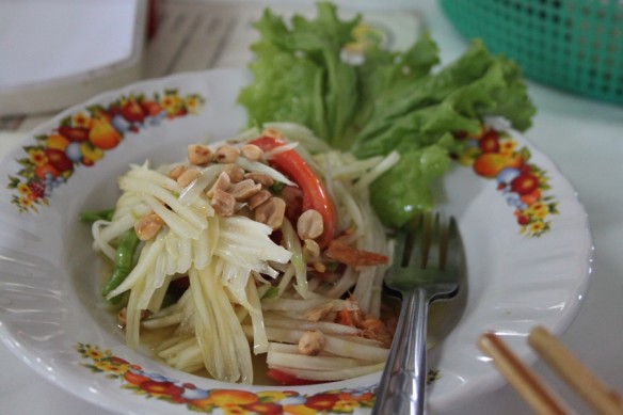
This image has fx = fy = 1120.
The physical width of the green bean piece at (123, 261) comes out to 0.7 centimeters.
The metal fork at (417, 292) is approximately 2.5 centimeters in width.
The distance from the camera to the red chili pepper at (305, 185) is 43.0 centimeters.
